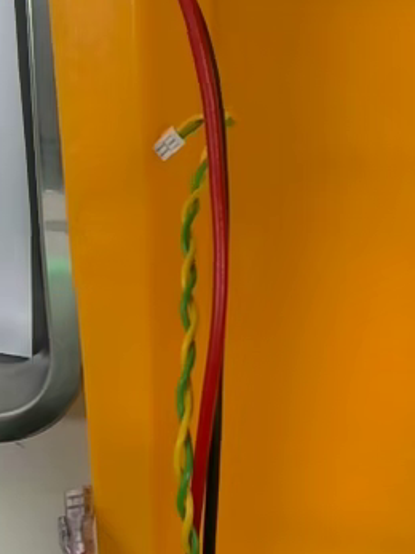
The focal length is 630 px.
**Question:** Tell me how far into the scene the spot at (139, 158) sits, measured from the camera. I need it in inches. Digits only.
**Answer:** 4.9

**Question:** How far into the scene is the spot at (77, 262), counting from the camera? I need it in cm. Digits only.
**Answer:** 13.3

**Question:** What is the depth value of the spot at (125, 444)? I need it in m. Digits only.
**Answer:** 0.147

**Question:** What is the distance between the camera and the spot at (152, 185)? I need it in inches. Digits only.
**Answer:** 5.0

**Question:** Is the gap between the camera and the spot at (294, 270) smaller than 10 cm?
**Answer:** nope

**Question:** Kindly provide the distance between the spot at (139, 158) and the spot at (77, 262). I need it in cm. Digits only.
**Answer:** 2.6

